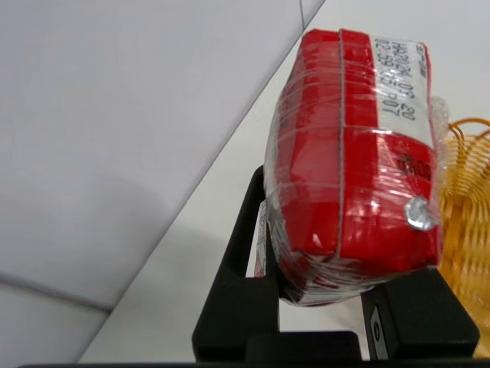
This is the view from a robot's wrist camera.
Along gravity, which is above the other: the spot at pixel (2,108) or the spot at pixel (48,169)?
The spot at pixel (2,108) is higher.
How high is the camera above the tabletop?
It's 27.8 centimeters up.
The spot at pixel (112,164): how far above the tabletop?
Its height is 9.9 centimeters.
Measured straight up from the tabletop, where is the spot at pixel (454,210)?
It's 2.8 centimeters up.
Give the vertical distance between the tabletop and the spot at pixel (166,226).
It's 0.0 centimeters up.
